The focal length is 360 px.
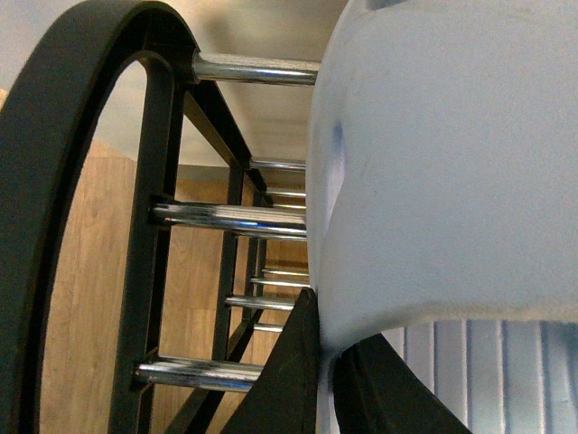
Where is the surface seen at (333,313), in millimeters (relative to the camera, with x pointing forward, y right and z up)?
(75, 9, -19)

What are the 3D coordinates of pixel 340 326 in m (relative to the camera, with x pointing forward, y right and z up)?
(0.072, 0.010, -0.021)

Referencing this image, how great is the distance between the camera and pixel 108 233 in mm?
655

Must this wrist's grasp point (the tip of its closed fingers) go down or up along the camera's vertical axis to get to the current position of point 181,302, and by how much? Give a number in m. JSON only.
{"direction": "down", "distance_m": 0.118}

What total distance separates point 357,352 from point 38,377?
6.2 centimetres

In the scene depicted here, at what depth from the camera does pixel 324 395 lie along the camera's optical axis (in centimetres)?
8.2

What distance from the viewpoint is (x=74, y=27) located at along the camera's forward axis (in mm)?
86

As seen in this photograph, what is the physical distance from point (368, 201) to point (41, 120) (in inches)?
2.70

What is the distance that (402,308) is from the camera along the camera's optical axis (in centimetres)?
6.3

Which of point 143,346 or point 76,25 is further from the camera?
point 143,346

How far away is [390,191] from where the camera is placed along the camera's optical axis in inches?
2.67

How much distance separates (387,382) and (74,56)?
95 mm

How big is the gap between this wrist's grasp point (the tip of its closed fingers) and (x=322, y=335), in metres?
0.027

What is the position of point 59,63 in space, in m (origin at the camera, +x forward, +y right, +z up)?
(0.080, -0.051, 0.035)

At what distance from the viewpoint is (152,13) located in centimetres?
10.5

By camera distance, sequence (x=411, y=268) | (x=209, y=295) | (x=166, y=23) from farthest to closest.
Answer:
(x=209, y=295), (x=166, y=23), (x=411, y=268)

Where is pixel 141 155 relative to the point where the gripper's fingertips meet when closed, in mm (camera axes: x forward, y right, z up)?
(33, -64, 46)

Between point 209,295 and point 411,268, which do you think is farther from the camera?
point 209,295

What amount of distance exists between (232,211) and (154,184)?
3.1 cm

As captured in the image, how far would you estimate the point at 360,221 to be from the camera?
7.1 cm

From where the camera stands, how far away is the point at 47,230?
6.8 cm

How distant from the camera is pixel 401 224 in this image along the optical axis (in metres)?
0.065

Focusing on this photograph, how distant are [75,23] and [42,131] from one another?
0.032 metres

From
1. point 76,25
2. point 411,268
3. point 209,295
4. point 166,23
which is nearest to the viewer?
point 411,268

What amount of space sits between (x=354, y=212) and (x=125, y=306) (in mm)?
102

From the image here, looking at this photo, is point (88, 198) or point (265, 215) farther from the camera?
point (88, 198)

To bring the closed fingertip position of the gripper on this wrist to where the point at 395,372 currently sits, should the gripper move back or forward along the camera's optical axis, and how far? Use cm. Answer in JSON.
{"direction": "back", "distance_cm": 3.7}
